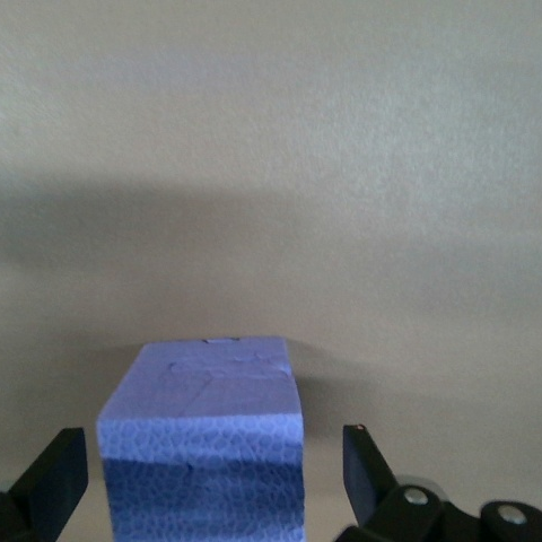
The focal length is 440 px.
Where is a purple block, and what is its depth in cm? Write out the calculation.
Position in the image: (200, 428)
Opposite edges: (98, 439), (302, 439)
Size in the image = 302 - 98 = 204 px
Physical size ≈ 5.9 cm
Depth = focal length * physical size / size in the image = 440 * 5.9 / 204 = 12.7 cm
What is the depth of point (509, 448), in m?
0.190
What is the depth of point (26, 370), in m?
0.186
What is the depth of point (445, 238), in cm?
17.3
